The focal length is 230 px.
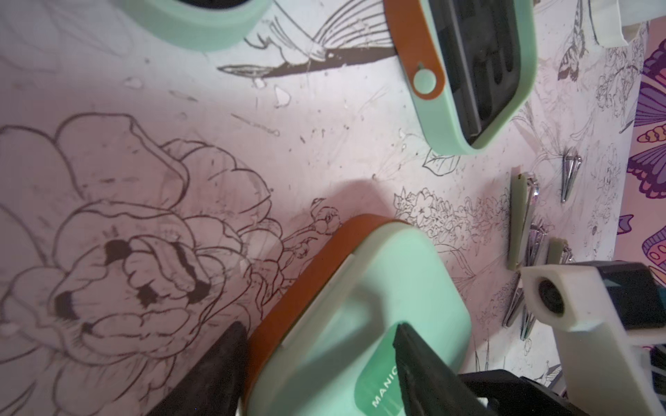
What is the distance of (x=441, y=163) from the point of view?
5.77 inches

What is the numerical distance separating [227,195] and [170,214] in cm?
1.9

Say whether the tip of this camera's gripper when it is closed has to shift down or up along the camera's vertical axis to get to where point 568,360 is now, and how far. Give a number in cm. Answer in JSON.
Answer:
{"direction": "down", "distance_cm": 3.8}

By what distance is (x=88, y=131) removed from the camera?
0.213 feet

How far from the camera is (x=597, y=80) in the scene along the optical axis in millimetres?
288

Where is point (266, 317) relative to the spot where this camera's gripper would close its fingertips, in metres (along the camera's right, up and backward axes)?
(-0.023, 0.006, -0.003)

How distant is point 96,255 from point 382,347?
0.354 feet

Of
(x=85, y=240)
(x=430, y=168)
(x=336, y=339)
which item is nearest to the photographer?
(x=85, y=240)

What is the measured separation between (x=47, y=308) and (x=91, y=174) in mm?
38

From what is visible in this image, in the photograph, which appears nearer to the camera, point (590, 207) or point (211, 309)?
point (211, 309)

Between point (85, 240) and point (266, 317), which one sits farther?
point (266, 317)

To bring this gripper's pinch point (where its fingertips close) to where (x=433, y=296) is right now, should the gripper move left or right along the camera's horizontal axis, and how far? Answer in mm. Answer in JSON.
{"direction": "right", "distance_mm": 55}

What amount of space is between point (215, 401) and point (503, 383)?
175mm

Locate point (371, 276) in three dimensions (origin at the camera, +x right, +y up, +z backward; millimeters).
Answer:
(20, -27, -93)

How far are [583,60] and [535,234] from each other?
0.627 feet

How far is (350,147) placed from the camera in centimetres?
10.9

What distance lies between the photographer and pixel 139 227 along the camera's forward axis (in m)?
0.074

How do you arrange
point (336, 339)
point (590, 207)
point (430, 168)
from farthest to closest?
point (590, 207) > point (430, 168) > point (336, 339)

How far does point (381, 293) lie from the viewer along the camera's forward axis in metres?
0.096

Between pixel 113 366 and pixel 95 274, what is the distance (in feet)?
0.098

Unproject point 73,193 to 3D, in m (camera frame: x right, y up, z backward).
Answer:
(-0.069, 0.003, -0.065)

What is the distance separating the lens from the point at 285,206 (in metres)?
0.097

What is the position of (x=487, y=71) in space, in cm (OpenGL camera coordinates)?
(9.8, 7.4, -13.7)

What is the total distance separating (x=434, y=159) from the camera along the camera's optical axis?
0.142 meters

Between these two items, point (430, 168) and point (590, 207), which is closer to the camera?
point (430, 168)

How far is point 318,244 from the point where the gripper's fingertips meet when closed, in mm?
35

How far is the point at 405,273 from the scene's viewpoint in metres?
0.102
